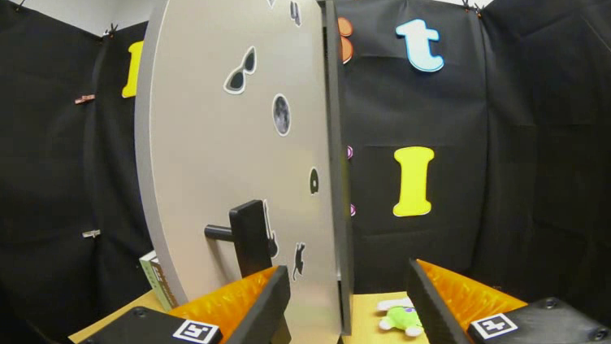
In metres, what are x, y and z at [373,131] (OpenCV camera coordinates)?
(0.259, -0.179, 0.988)

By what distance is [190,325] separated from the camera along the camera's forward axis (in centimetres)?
7.6

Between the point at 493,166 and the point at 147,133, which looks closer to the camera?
the point at 147,133

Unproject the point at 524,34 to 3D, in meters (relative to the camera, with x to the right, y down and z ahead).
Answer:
(0.794, -0.582, 0.602)

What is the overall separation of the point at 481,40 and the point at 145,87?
133.3cm

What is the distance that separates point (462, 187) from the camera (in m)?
0.98

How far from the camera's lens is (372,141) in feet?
3.26

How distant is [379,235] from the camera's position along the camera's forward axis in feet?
3.39

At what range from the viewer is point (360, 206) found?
1.02m

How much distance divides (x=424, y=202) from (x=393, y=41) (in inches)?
30.75

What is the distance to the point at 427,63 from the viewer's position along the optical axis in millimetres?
932

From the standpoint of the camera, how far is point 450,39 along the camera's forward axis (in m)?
0.91

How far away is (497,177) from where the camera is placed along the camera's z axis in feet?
3.02

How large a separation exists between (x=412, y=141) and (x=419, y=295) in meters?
0.96

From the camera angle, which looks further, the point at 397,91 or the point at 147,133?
the point at 397,91

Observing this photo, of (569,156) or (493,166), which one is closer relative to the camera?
(569,156)

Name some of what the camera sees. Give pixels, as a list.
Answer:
- grey cabinet door (223, 161)

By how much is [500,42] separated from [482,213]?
0.88 metres
